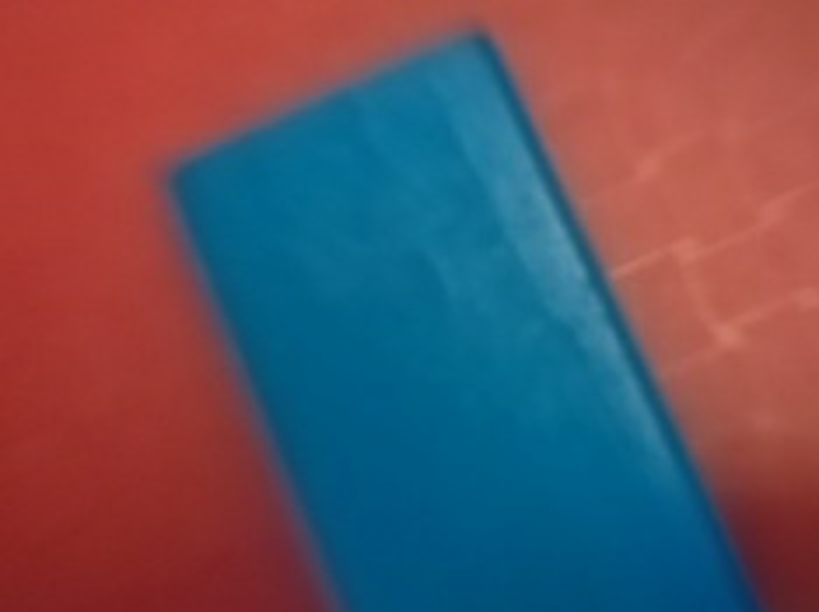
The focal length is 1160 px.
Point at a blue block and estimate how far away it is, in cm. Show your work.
Pixel: (544, 599)
Edge pixels: (313, 536), (650, 382)
Size in pixels = √((650 - 313)² + (536 - 382)²) = 371 px
Real size ≈ 3.1 cm
Depth = focal length · real size / size in pixels = 1160 · 3.1 / 371 = 9.7 cm
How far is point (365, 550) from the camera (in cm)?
9.6
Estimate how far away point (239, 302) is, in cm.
9.7
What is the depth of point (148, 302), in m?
0.10
